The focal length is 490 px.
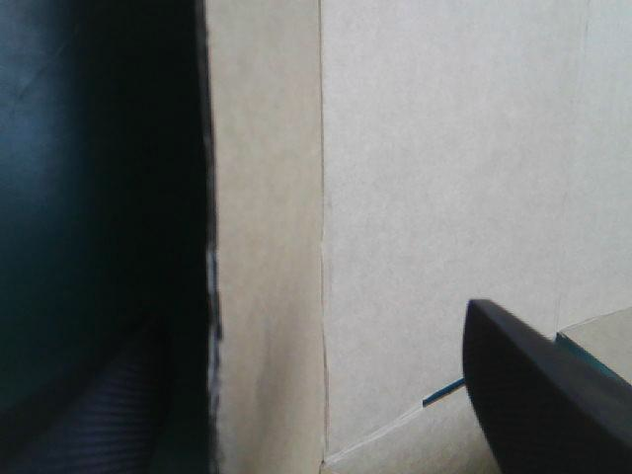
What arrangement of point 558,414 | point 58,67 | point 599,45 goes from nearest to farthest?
1. point 558,414
2. point 58,67
3. point 599,45

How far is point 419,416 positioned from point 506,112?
0.485 ft

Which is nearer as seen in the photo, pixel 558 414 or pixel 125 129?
pixel 558 414

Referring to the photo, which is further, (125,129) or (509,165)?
(509,165)

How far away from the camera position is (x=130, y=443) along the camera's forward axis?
3.77 inches

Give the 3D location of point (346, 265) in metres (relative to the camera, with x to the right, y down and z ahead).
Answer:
(0.013, 0.020, 0.186)

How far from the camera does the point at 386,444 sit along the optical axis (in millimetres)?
221

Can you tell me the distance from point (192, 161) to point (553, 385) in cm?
10.6

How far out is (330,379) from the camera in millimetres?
193

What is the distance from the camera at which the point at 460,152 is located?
0.699 feet

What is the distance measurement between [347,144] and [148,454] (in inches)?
4.51

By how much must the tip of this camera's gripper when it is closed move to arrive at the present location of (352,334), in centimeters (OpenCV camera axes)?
(1.4, 1.7, 7.5)

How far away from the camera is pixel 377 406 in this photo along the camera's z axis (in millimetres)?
213

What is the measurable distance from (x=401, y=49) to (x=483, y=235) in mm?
101

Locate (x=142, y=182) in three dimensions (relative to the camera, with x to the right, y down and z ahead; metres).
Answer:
(-0.047, -0.008, 0.135)

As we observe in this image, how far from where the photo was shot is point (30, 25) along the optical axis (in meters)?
0.11

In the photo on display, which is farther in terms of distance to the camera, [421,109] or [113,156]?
[421,109]

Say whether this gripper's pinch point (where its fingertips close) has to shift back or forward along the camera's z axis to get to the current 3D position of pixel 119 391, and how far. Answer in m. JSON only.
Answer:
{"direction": "back", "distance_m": 0.029}

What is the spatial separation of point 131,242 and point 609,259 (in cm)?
30.0

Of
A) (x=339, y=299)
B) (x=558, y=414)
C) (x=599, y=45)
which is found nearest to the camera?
(x=558, y=414)

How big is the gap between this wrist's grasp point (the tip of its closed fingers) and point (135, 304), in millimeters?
56

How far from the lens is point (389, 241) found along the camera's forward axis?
198 mm

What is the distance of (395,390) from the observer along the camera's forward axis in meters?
0.22

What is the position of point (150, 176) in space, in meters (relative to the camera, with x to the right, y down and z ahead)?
(-0.045, -0.010, 0.136)

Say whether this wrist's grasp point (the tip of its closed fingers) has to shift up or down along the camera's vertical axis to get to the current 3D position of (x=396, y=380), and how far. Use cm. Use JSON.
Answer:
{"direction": "down", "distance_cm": 4.3}

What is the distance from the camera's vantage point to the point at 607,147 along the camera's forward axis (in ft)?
0.94
